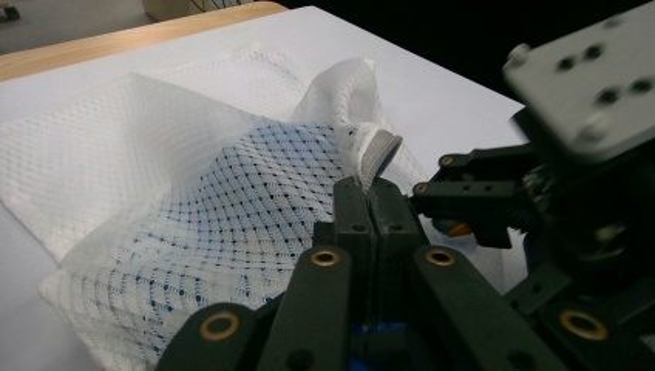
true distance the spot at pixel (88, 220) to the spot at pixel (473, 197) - 21.8 cm
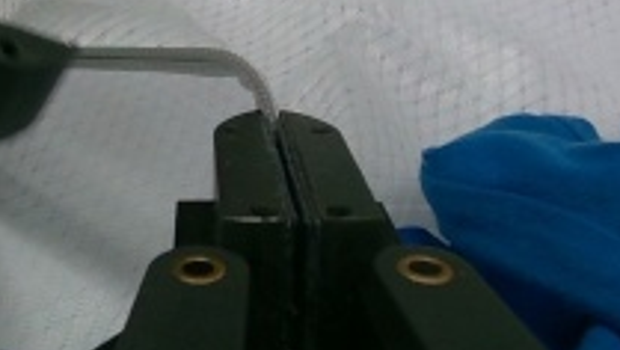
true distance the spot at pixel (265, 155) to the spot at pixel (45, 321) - 8.5 cm
